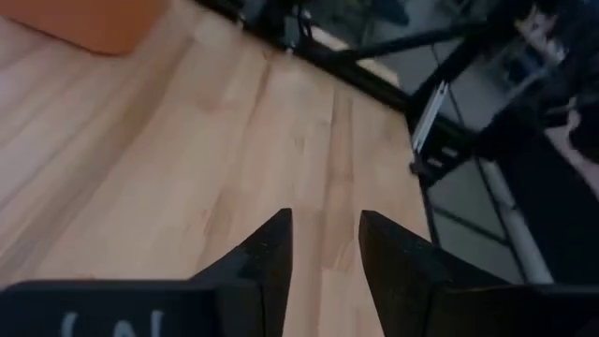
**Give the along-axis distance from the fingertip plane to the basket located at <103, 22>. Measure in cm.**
28.8

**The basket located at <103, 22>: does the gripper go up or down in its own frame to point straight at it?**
up

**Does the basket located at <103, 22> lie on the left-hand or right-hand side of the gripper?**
left

